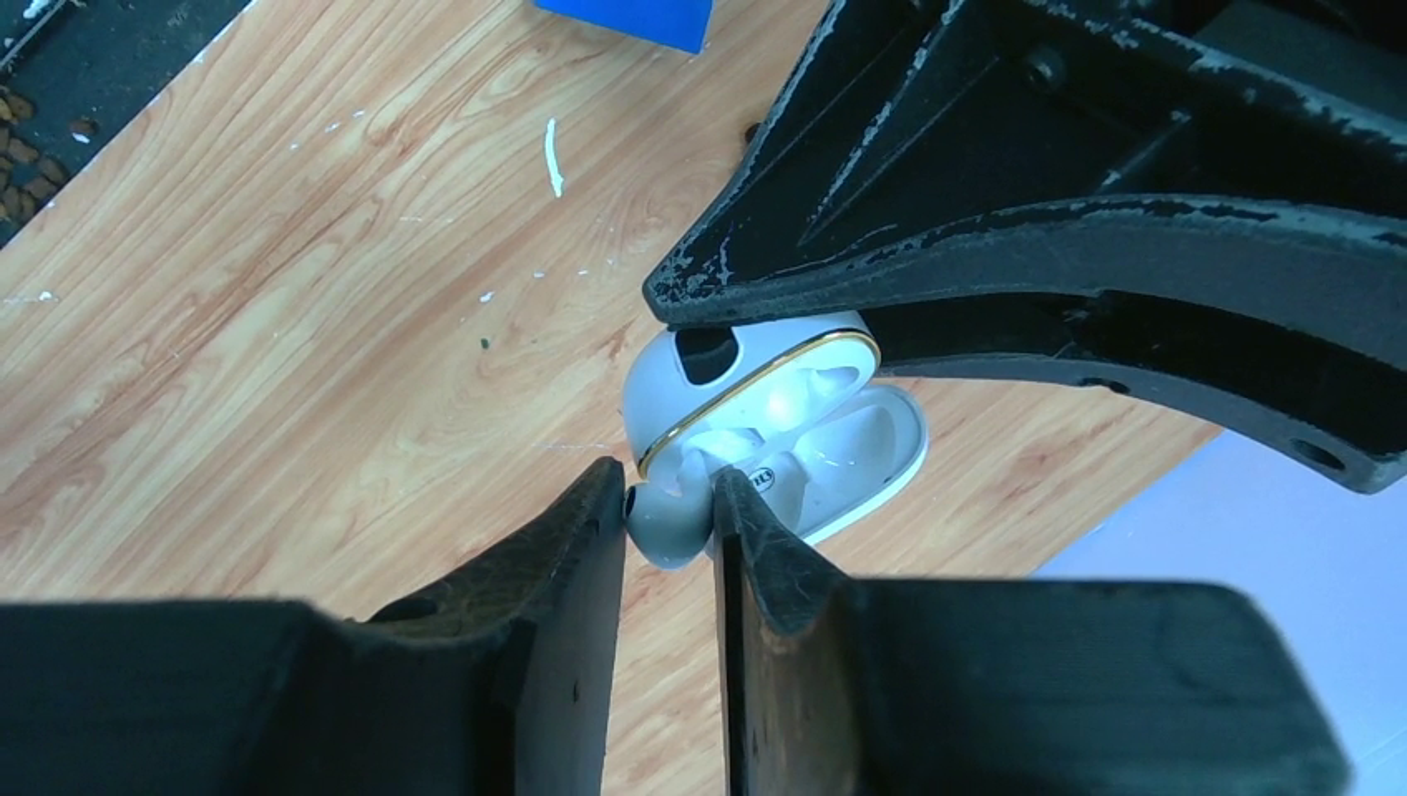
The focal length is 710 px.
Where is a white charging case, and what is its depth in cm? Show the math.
Pixel: (788, 415)
Edges: (633, 449), (923, 417)
Size in pixels = sqrt((923 - 633)^2 + (449 - 417)^2) = 292 px
True size: about 5.8 cm
Depth = focal length * true size / size in pixels = 710 * 5.8 / 292 = 14.1 cm
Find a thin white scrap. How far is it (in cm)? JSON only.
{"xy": [550, 140], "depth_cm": 30.4}
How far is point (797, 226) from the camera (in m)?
0.127
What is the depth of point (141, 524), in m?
0.337
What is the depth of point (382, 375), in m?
0.338
